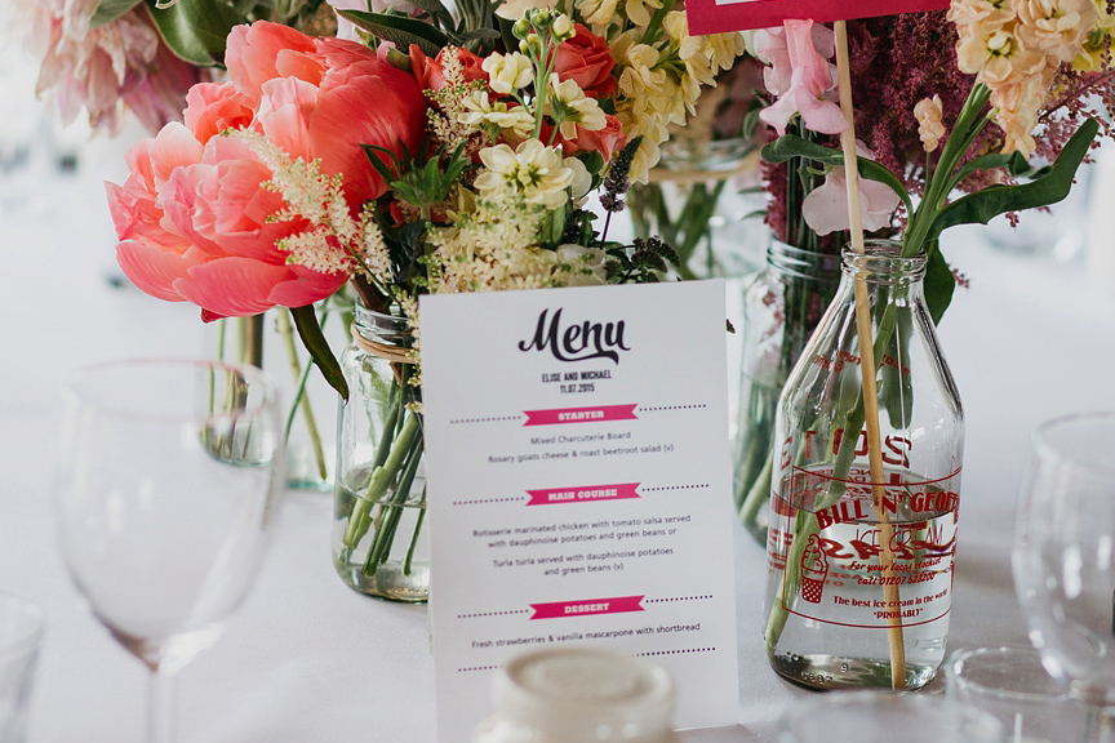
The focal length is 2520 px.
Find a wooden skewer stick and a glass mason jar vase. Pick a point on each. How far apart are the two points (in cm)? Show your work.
Wooden skewer stick: pixel (867, 365), depth ≈ 85.1 cm
Glass mason jar vase: pixel (854, 515), depth ≈ 86.3 cm
Gap across the image ≈ 5.2 cm
Depth gap = 86.3 - 85.1 = 1.2 cm
Total distance = √(gap across the image² + depth gap²) = √(5.2² + 1.2²) = 5.3 cm
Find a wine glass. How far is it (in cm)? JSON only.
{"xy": [165, 584], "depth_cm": 72.0}
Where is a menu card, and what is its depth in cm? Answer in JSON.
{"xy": [580, 485], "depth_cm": 83.4}
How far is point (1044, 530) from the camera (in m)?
0.74
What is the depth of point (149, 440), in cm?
71.2
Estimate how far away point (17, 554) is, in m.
0.95
